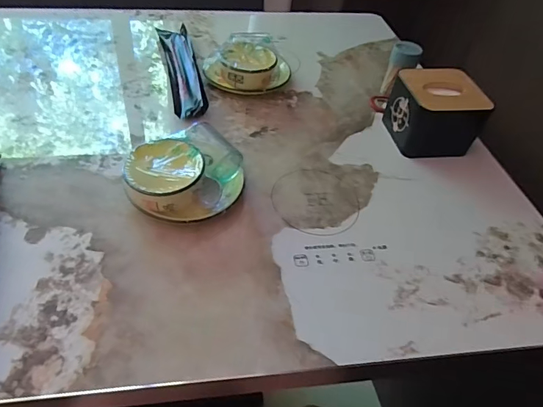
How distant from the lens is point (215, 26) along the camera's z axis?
0.893m

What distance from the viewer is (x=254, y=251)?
0.486 metres

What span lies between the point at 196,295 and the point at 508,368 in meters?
0.807

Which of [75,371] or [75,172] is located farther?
[75,172]

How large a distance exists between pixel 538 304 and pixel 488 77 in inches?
23.23

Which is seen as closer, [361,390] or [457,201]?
[457,201]

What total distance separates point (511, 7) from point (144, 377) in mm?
913

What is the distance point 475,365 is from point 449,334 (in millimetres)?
666

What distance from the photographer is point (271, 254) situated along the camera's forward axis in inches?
19.16

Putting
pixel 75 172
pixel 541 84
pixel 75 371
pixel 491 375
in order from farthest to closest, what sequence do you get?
pixel 491 375
pixel 541 84
pixel 75 172
pixel 75 371

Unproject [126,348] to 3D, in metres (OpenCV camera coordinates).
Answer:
(-0.139, 0.139, 0.392)

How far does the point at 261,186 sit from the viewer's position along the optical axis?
22.13 inches

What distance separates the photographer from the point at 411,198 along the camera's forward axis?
0.575 metres

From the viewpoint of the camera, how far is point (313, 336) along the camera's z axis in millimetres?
423

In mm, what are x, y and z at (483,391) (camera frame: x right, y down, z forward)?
(474, 422, 976)

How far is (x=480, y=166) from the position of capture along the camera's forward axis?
642 millimetres

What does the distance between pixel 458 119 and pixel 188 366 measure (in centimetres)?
48.9

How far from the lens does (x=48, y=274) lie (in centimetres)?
43.7

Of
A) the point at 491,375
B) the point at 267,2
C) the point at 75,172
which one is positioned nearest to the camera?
the point at 75,172

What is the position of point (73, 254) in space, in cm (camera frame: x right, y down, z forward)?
(-22.3, 5.8, 45.7)

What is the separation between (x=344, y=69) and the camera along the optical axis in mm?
797

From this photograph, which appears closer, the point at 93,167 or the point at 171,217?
the point at 171,217

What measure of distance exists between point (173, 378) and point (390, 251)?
285 mm
